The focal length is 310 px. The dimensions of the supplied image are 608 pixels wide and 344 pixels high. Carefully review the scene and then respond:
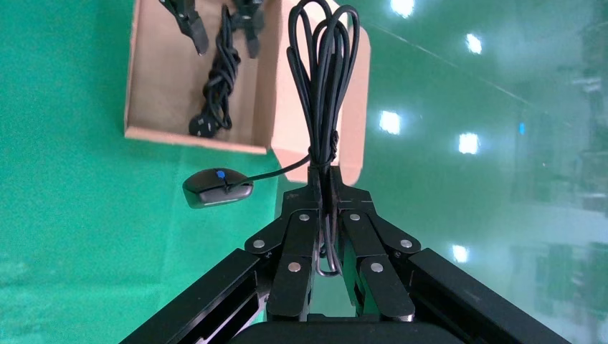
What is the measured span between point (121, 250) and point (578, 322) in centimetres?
154.9

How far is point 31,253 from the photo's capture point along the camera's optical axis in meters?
0.340

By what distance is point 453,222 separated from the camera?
0.749 meters

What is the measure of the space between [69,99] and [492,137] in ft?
3.006

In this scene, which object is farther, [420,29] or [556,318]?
[556,318]

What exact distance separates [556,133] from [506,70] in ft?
1.205

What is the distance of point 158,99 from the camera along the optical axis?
1.328 ft

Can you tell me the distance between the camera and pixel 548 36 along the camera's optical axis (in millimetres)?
1021

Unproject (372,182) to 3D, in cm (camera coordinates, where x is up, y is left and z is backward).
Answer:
(-1.3, -12.9, -60.9)

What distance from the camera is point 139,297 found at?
396mm

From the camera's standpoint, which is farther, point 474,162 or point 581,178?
point 581,178

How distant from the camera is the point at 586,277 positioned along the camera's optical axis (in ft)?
3.948

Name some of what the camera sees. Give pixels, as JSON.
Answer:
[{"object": "bundled black power cord", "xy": [214, 86]}, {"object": "looped mouse cable", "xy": [323, 64]}, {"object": "black mouse", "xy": [217, 188]}]

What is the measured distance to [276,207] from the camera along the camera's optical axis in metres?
0.497

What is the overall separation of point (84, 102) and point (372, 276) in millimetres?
409

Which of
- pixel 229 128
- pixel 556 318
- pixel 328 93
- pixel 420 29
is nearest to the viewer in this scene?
pixel 328 93

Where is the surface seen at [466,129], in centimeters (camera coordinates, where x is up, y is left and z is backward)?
(11.5, -40.0, -77.6)

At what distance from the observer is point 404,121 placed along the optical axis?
2.154ft
